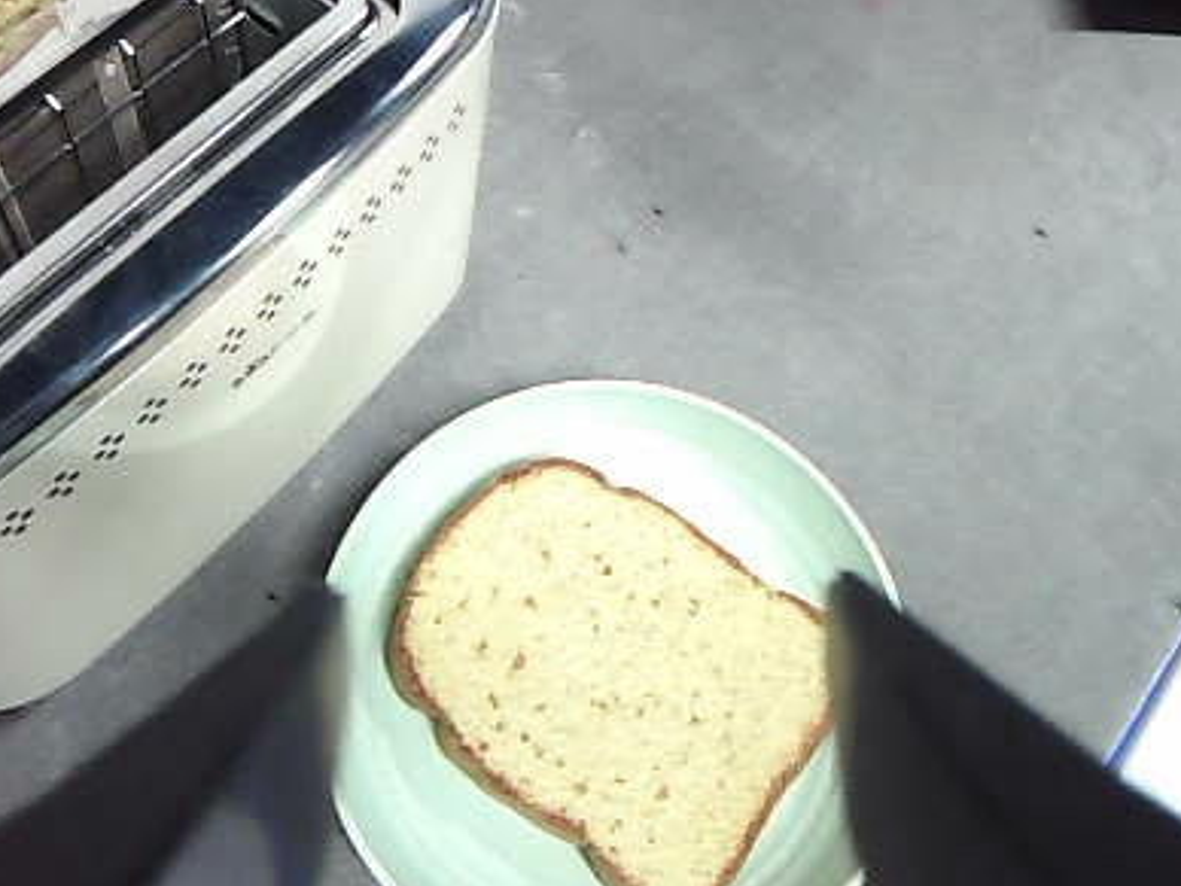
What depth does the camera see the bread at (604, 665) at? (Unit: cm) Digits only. 44.0
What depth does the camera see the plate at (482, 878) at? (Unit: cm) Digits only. 42.9
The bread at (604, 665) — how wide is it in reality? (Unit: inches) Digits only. 5.3
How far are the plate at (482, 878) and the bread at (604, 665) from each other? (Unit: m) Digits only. 0.074
